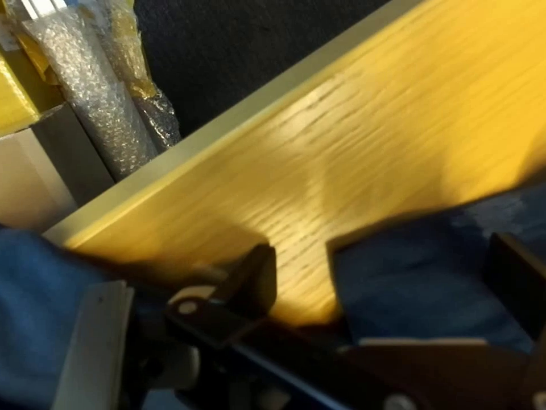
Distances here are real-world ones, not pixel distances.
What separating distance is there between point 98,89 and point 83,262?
0.421 meters

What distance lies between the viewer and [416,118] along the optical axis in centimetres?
15.0

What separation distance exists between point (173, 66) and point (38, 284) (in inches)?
29.89

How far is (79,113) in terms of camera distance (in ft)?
1.652

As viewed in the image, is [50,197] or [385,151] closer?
[385,151]

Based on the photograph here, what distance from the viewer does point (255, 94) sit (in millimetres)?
151

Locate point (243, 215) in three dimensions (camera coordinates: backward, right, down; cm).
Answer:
(-14.6, -1.0, 0.4)

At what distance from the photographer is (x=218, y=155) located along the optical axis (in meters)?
0.137

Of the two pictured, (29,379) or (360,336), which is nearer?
(29,379)

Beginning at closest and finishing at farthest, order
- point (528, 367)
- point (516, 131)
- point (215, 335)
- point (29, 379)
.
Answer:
1. point (528, 367)
2. point (215, 335)
3. point (29, 379)
4. point (516, 131)

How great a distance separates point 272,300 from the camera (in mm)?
145

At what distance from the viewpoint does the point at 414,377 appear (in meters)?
0.082

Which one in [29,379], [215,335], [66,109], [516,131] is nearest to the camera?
[215,335]

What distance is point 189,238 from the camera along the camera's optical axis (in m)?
0.145

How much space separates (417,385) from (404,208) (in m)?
0.094

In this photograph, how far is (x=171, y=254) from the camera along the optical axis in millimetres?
145

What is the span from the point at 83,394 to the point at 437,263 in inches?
5.00

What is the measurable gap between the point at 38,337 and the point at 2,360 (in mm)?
13

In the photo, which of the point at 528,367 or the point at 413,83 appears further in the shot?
the point at 413,83

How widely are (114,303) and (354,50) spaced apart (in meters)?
0.105

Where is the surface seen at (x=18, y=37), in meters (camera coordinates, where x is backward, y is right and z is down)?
(-0.475, -0.276, -0.183)

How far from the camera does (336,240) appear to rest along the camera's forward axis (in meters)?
0.159

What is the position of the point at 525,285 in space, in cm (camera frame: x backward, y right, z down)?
(-12.8, 8.1, 2.6)
